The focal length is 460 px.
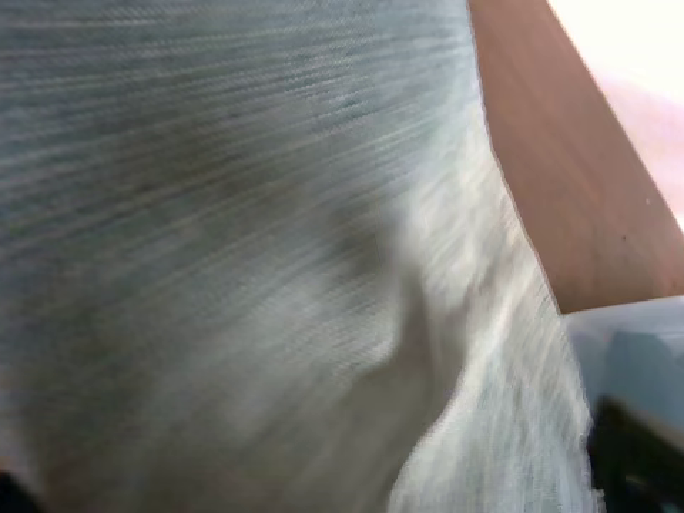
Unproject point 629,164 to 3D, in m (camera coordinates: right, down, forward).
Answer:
(0.296, -0.095, 0.455)

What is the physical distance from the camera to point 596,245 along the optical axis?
34.0cm

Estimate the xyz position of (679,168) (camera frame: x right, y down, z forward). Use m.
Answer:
(0.408, -0.106, 0.528)

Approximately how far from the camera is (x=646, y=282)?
1.413 ft

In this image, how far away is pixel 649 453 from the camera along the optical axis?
0.227 feet

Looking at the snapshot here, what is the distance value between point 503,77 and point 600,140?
0.18m

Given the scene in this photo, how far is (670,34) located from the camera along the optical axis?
14.37 inches

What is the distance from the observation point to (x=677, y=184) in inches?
21.84

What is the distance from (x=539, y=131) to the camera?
0.29 meters

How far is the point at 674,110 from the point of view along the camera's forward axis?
0.44 m

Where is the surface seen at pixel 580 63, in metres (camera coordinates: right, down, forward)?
(0.208, -0.168, 0.387)

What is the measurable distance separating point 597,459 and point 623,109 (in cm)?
47.2

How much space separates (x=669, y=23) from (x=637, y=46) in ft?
0.09

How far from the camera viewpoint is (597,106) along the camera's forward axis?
0.40m

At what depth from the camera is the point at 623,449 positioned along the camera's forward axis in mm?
77
